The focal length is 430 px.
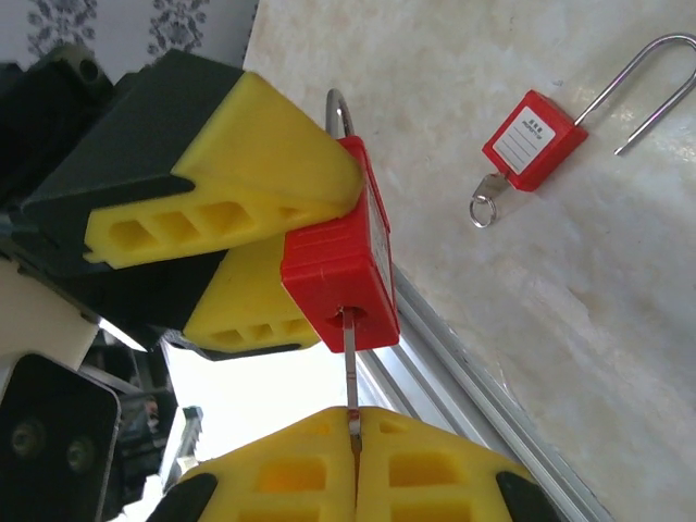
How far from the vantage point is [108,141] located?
96mm

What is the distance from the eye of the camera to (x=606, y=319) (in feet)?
0.773

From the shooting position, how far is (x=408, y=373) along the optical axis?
0.359 metres

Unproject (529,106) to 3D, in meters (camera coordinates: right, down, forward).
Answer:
(0.104, -0.092, 0.245)

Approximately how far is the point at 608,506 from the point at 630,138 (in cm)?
20.3

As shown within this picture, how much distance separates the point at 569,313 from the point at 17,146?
0.870 feet

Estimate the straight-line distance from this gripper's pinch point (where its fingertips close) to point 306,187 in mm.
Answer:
53

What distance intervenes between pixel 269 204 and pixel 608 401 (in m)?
0.234

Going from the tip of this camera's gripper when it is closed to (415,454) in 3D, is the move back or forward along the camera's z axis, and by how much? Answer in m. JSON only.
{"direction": "back", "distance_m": 0.022}

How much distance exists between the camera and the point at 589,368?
0.243 m

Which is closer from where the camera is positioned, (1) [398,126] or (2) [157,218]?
(2) [157,218]

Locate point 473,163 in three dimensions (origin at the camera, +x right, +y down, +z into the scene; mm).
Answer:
(88, -72, 300)

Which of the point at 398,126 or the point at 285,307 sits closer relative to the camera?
the point at 285,307

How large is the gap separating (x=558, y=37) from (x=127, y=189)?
263mm

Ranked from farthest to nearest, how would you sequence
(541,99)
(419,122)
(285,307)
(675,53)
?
(419,122) → (541,99) → (675,53) → (285,307)

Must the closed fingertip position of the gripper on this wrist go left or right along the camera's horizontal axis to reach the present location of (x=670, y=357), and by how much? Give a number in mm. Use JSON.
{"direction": "right", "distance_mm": 162}

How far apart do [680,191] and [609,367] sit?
9.8cm

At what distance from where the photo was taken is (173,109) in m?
0.098

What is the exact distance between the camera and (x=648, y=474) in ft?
0.730

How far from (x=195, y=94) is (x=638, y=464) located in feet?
0.891

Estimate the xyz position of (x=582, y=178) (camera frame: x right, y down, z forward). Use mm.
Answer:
(134, -50, 243)

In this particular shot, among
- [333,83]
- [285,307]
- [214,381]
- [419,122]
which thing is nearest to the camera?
[285,307]

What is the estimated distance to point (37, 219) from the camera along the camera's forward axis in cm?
9.3

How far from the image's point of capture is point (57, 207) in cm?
9.0

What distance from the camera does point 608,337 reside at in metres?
0.235

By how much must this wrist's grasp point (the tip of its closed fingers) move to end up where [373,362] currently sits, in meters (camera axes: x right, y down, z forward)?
(0.023, 0.053, 0.298)

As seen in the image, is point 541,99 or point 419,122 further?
point 419,122
